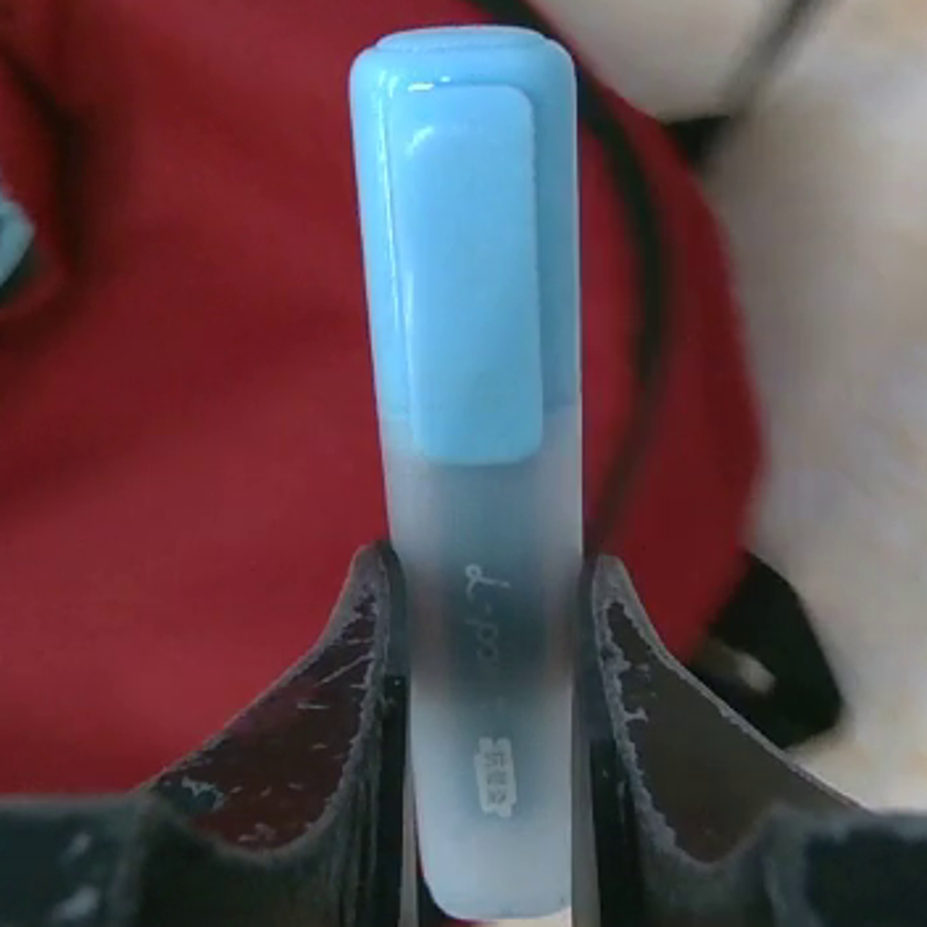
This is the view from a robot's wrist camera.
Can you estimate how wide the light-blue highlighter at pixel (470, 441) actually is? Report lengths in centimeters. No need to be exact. Approx. 2cm
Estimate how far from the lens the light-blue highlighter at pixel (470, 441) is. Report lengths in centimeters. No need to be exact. Approx. 13cm
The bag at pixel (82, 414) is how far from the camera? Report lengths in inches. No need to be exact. Approx. 12in
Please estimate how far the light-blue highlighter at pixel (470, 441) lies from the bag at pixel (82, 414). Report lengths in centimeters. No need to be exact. Approx. 20cm
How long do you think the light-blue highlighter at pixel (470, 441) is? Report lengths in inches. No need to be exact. Approx. 4in
